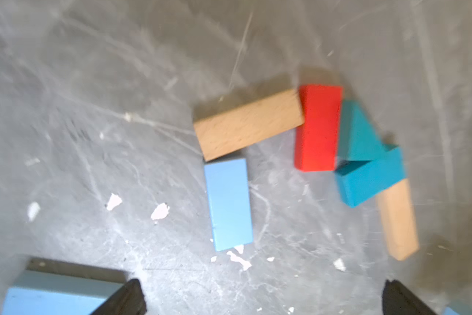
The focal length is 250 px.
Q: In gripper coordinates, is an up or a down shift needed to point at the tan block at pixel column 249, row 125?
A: Up
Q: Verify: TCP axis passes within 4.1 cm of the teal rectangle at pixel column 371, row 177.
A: No
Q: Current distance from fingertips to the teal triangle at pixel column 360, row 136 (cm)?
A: Around 12.9 cm
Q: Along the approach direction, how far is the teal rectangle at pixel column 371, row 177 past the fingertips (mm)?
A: Around 113 mm
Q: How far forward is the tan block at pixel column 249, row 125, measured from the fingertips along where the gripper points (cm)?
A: Around 9.5 cm
